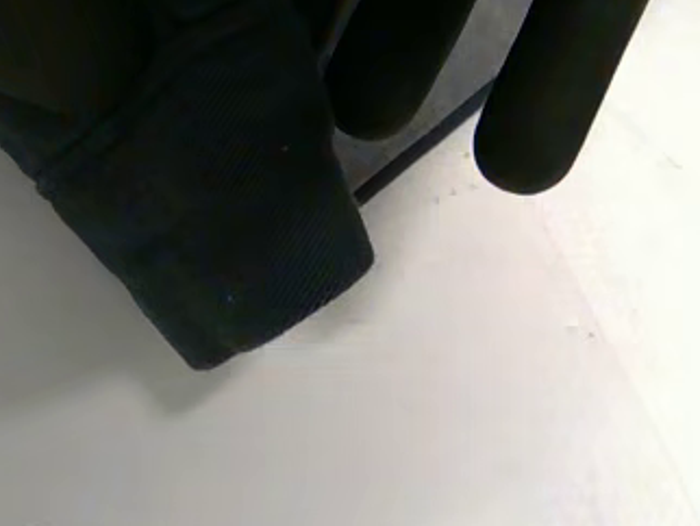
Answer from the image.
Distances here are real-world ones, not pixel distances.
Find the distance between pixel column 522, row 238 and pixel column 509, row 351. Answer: ~3.0 cm.
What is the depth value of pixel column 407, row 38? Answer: ~12.8 cm.
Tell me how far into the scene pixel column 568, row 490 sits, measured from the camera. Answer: ~19.6 cm.
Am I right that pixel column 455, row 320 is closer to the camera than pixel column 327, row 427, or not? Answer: No.
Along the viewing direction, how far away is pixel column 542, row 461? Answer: ~19.4 cm.
